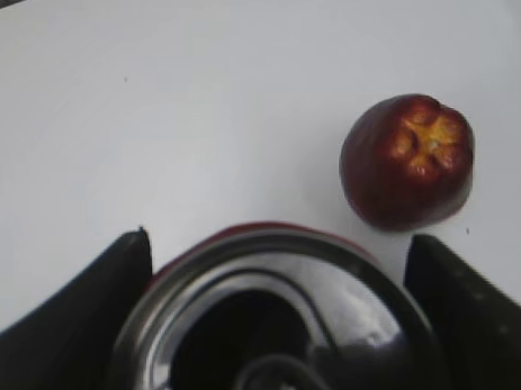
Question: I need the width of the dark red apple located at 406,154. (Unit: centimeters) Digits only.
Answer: 7.1

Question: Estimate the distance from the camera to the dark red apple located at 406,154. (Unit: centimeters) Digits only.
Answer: 26.1

